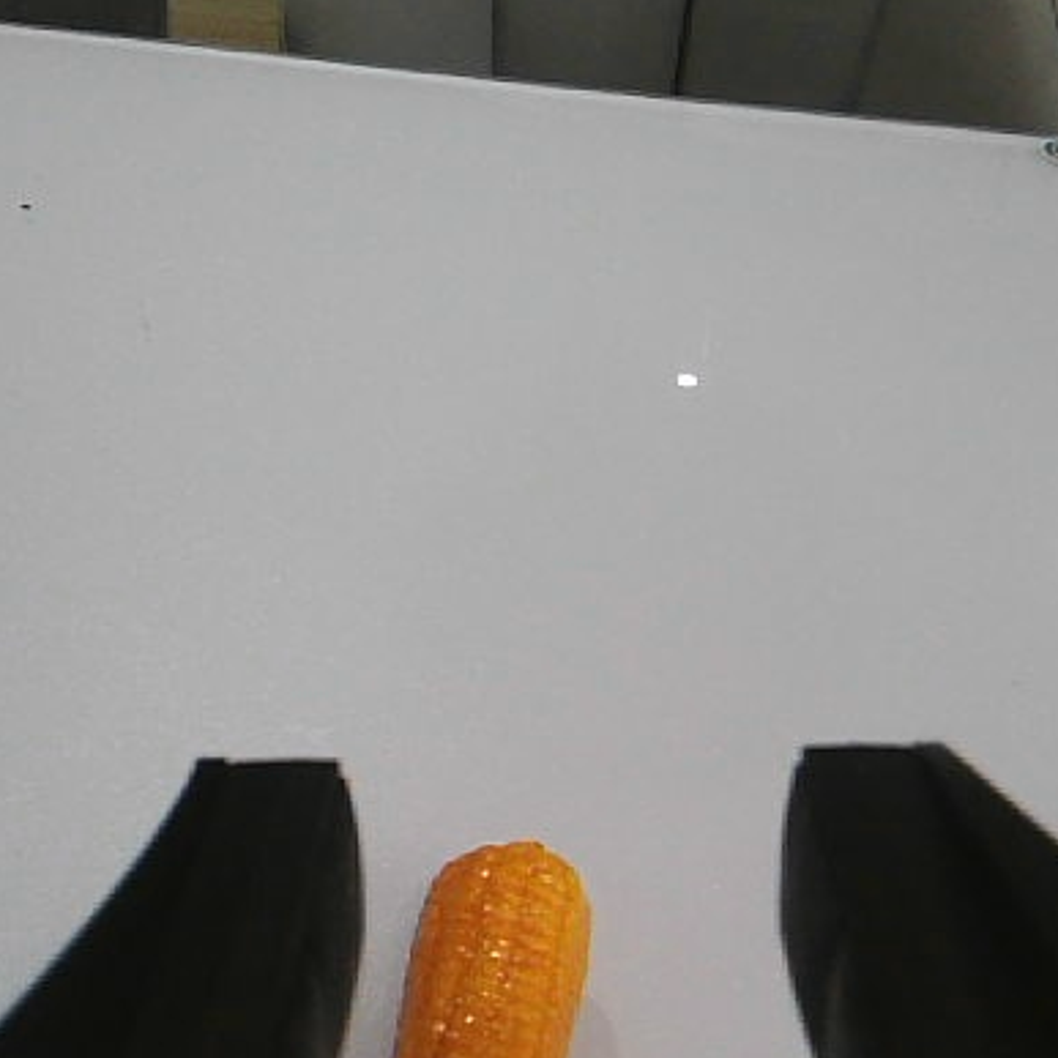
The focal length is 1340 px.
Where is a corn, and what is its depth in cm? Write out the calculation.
Location: (477, 1012)
Opposite edges: (406, 996), (572, 1032)
Size in pixels = √((572 − 406)² + (1032 − 996)²) = 170 px
Real size ≈ 4.0 cm
Distance from the camera = focal length × real size / size in pixels = 1340 × 4.0 / 170 = 31.5 cm
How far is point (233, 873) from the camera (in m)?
0.09
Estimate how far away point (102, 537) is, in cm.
47.7
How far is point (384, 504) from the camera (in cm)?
49.7
